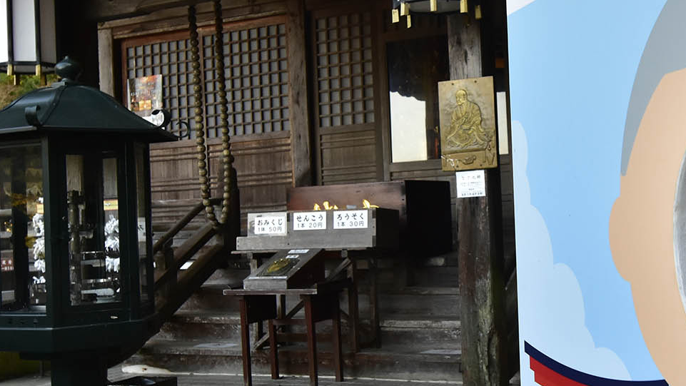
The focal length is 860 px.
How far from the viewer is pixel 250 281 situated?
791cm

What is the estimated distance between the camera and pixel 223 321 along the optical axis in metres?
9.43

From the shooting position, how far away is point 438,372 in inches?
308

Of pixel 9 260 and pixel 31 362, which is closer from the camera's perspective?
pixel 9 260

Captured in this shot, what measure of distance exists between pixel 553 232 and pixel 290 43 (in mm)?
8360

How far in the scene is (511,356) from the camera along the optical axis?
679 centimetres

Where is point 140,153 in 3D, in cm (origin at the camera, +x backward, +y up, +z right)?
(-625, 27, -139)

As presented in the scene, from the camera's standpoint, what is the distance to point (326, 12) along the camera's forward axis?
10.4 m

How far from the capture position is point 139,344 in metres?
6.42

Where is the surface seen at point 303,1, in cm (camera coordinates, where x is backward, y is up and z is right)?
(-1043, 227, -46)

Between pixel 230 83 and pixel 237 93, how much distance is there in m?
0.17

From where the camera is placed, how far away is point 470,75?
6.79 meters

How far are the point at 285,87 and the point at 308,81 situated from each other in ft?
1.57

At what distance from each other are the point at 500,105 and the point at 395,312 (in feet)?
8.49

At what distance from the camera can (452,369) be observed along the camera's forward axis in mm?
7777

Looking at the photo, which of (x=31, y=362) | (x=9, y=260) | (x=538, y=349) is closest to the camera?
(x=538, y=349)

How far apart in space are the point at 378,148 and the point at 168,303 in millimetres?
2865

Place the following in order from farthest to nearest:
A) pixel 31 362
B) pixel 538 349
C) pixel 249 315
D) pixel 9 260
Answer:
1. pixel 31 362
2. pixel 249 315
3. pixel 9 260
4. pixel 538 349

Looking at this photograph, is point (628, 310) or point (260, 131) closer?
point (628, 310)

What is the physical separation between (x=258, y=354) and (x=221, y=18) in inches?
148

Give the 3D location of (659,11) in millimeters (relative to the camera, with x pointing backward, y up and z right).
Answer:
(-1880, 411, 711)

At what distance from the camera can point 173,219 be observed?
11.4 m
